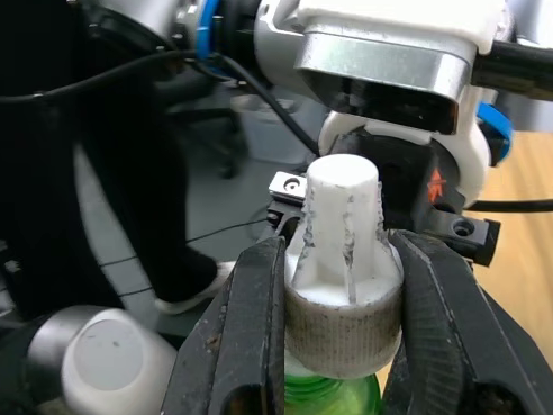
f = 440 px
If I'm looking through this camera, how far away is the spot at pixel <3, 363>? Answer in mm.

314

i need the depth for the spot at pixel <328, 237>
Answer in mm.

84

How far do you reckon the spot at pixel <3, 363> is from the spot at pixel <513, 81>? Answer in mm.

354

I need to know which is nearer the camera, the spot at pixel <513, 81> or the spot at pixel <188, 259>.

spot at pixel <513, 81>

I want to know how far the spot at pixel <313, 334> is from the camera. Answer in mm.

88

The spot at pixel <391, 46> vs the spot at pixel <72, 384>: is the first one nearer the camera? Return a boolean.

true

